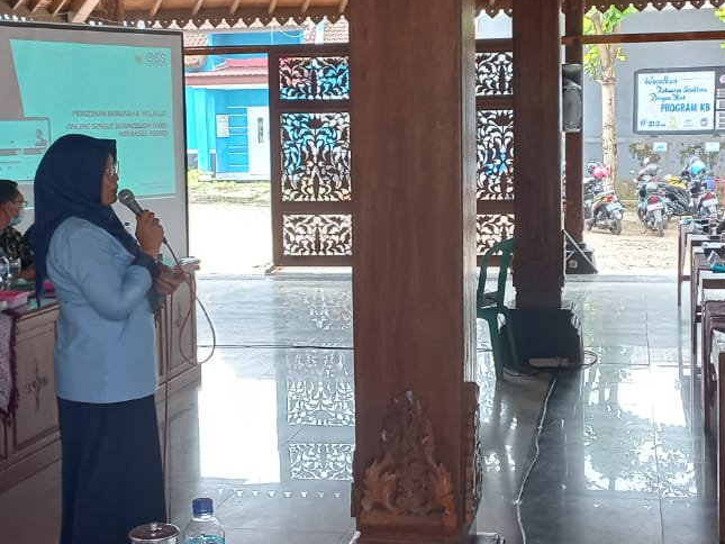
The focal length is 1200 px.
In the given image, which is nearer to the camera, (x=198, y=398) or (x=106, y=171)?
(x=106, y=171)

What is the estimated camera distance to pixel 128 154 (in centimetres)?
893

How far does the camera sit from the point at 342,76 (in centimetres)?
1185

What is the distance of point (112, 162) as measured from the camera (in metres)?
3.65

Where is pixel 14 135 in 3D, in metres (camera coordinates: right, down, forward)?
(-2.49, -0.98, 8.65)

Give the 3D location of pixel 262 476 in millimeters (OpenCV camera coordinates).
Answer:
(-433, 886, 5237)

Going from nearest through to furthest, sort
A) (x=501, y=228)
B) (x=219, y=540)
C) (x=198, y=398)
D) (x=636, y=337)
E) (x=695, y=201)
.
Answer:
1. (x=219, y=540)
2. (x=198, y=398)
3. (x=636, y=337)
4. (x=501, y=228)
5. (x=695, y=201)

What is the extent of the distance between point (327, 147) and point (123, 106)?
3231 mm

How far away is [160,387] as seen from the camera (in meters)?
6.81

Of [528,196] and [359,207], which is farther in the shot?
[528,196]

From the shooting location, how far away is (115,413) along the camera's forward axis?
3639 mm

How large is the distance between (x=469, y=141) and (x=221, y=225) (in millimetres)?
15543

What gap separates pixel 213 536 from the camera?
6.25 ft

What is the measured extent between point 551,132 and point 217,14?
19.8 feet

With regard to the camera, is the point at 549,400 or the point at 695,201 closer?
the point at 549,400

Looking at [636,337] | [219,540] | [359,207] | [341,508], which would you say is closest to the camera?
[219,540]

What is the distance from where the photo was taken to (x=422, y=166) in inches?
121

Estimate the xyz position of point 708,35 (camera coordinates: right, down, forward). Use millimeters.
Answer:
(3160, -2159, 10826)

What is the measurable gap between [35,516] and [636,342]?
4636 millimetres

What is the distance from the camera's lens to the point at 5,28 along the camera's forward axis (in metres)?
8.50

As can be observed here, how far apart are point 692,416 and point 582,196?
5.99 meters

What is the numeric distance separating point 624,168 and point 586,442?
1437cm

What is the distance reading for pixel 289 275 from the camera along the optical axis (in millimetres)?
11987
